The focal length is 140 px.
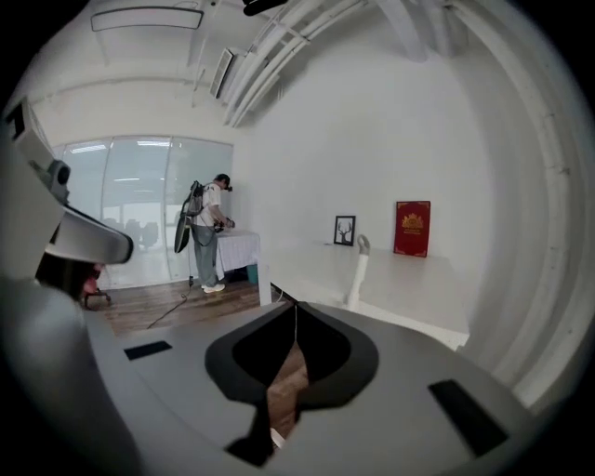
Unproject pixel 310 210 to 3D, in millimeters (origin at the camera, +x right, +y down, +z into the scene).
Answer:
(109, -199, 1171)

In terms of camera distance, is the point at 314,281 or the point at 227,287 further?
the point at 227,287

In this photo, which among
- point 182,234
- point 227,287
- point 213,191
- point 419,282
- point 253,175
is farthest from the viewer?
point 253,175

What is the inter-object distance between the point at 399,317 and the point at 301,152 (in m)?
1.375

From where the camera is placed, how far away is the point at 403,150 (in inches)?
22.96

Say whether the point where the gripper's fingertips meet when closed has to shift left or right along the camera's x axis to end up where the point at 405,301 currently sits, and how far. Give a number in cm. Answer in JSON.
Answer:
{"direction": "right", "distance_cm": 23.1}

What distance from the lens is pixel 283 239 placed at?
4.999 feet

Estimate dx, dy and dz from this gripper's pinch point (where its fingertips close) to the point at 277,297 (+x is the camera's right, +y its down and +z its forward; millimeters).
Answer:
(-239, 699, 1477)

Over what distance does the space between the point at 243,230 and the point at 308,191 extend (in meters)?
1.630

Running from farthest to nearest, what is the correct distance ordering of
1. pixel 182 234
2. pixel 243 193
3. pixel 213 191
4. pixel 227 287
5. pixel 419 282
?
1. pixel 243 193
2. pixel 227 287
3. pixel 213 191
4. pixel 182 234
5. pixel 419 282

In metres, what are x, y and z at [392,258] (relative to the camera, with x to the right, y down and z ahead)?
(0.415, 0.109, 0.544)

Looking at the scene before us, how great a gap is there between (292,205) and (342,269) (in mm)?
1010

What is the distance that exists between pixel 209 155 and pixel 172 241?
4.985ft

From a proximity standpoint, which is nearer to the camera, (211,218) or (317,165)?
(317,165)

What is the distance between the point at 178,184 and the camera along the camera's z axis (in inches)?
67.53

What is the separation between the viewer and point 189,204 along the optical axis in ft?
4.643

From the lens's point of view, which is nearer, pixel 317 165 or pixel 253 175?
pixel 317 165

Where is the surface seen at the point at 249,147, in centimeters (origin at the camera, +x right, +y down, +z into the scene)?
(-89.5, -160.3, 227.9)

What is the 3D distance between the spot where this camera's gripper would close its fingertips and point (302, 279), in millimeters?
302

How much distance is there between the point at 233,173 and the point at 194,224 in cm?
125.4

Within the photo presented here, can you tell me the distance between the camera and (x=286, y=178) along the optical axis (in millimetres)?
1411

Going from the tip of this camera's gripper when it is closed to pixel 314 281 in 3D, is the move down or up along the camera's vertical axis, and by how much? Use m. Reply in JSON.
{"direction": "down", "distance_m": 0.074}

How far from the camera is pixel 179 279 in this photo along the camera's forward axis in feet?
5.921

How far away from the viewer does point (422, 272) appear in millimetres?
364

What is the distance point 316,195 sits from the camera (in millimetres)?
1111

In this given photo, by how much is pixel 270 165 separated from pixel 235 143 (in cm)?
122.7

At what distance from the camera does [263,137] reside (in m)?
1.832
